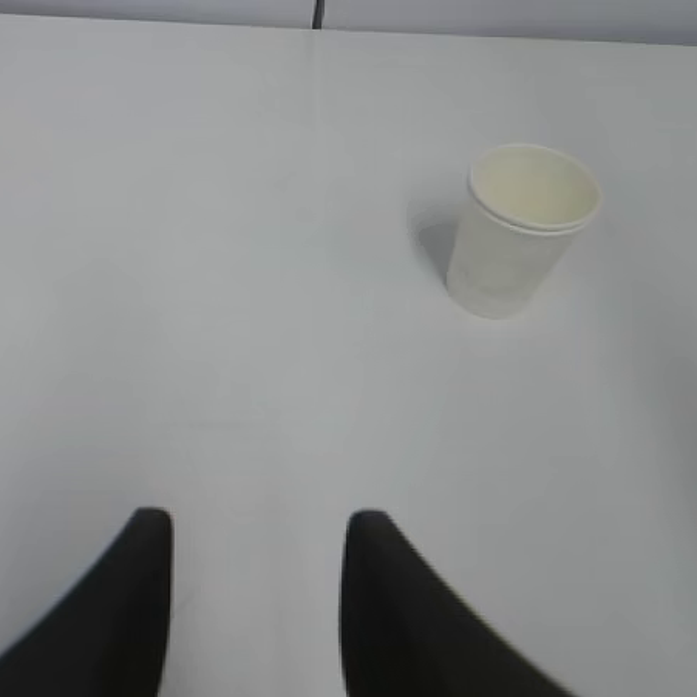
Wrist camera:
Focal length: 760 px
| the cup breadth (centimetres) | 6 |
